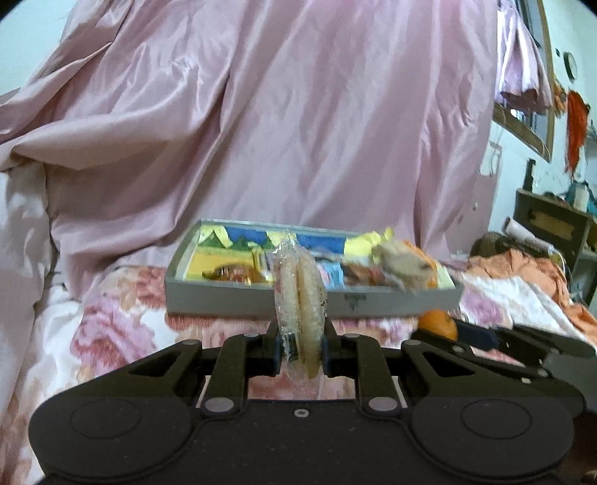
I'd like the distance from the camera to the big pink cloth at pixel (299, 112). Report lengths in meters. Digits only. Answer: 0.494
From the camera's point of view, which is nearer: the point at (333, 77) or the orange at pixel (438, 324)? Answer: orange at pixel (438, 324)
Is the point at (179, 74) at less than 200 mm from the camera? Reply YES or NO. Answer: NO
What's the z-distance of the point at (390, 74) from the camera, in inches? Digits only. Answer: 18.0
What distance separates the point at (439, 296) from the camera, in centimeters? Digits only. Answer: 29.9
